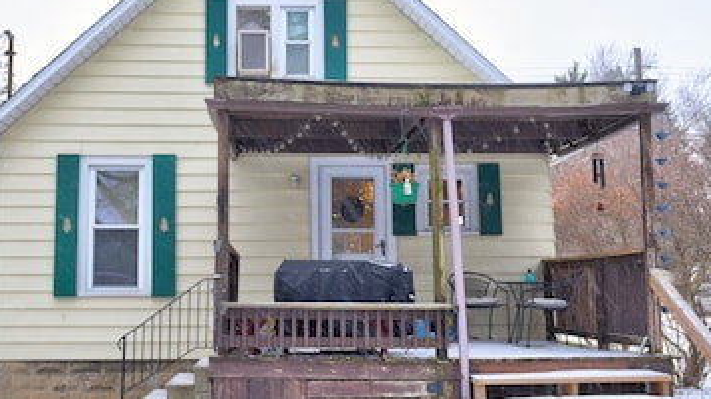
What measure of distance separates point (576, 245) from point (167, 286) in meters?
10.7

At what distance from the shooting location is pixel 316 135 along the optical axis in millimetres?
7661

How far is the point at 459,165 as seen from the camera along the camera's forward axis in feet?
28.5

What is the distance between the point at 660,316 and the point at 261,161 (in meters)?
4.36

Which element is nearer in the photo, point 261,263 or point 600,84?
point 600,84

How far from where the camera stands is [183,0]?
8.50m

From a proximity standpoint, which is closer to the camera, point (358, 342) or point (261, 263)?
point (358, 342)

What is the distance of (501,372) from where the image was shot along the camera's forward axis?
6.02 metres

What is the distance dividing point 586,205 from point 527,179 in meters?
7.93

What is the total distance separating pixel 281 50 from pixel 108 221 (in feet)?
9.30

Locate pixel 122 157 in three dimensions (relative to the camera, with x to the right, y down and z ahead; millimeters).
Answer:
(-2670, -477, 8213)

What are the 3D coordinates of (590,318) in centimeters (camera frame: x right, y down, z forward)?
(229, 117, 752)

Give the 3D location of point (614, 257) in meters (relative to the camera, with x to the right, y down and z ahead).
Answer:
(2.32, 0.52, 6.93)

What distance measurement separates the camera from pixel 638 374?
5864 millimetres

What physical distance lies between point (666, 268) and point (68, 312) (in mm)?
6037

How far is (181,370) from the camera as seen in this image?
8.11m

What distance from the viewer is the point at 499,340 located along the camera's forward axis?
8451mm

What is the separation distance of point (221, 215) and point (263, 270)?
2596mm

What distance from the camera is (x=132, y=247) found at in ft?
26.9

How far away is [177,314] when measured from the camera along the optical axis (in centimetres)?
813

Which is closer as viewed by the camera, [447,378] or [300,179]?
[447,378]
